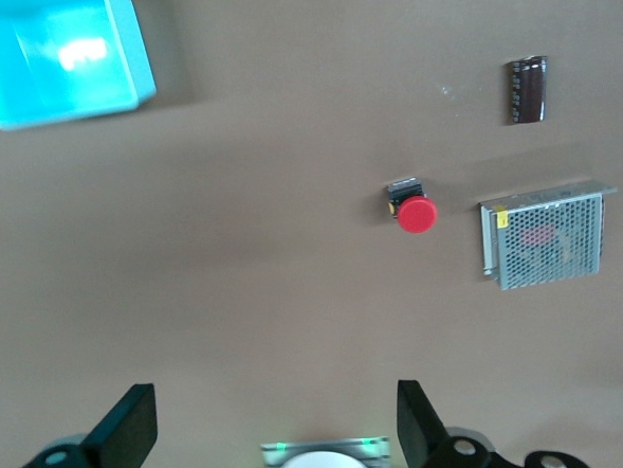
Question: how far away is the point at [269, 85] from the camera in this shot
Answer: The camera is separated from the point at [269, 85] by 429 mm.

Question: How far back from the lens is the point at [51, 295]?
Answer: The camera is separated from the point at [51, 295] by 536 mm.

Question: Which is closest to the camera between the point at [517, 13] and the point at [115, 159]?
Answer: In this photo, of the point at [517, 13] and the point at [115, 159], the one closer to the camera is the point at [517, 13].

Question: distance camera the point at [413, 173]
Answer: In this image, the depth of the point at [413, 173] is roughly 463 mm.

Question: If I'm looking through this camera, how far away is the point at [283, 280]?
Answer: The camera sees the point at [283, 280] at a depth of 519 mm.

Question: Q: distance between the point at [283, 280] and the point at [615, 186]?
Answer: The point at [283, 280] and the point at [615, 186] are 397 mm apart.

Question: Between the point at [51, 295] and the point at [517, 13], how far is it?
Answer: The distance from the point at [517, 13] to the point at [51, 295] is 637 mm.

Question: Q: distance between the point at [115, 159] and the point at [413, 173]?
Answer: The distance of the point at [115, 159] from the point at [413, 173] is about 338 mm.

